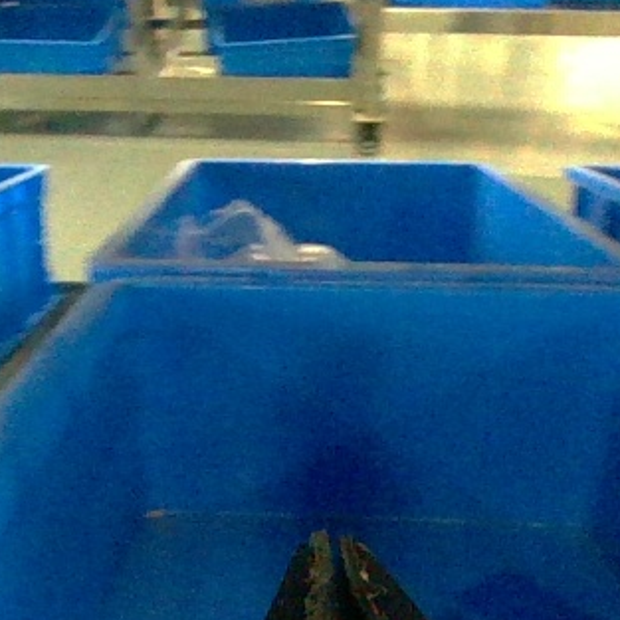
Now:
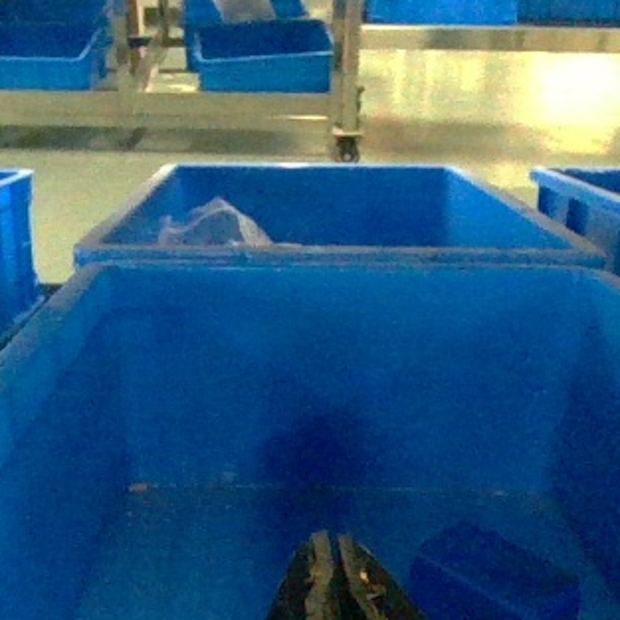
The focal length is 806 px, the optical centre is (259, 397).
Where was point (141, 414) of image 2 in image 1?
[158, 438]
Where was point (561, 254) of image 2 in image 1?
[606, 272]
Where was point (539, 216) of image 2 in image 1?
[578, 224]
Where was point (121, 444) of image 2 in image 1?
[137, 470]
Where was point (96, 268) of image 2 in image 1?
[111, 286]
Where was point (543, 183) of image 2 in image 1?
[580, 182]
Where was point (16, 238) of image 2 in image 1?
[30, 237]
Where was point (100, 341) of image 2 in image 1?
[115, 366]
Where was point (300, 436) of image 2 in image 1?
[325, 463]
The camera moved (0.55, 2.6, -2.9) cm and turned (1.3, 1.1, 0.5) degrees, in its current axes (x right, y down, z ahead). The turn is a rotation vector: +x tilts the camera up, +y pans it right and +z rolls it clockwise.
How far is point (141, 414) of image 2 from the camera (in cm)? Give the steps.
Same point in image 1: (158, 438)
Lens distortion: small
With the camera's turn undone = (158, 438) rotated by (-1.3, -1.1, -0.5) degrees = (143, 457)
Shift in y = 457 − 414 = 43 px
Pixels from centre = 457 − 397 = 60 px
Depth = (focal length × move down − pixels from centre × move ahead) / shift = (806 × 2.6 − 60 × (-2.9)) / 43 = (2095.6 − (-174)) / 43 = 2269.6 / 43 = 52.8 cm
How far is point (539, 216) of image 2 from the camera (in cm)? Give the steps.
Same point in image 1: (578, 224)
Lens distortion: small
With the camera's turn undone = (578, 224) rotated by (-1.3, -1.1, -0.5) degrees = (557, 242)
Shift in y = 242 − 216 = 26 px
Pixels from centre = 242 − 397 = -155 px
Depth = (focal length × move down − pixels from centre × move ahead) / shift = (806 × 2.6 − (-155) × (-2.9)) / 26 = (2095.6 − 449.5) / 26 = 1646.1 / 26 = 63.3 cm
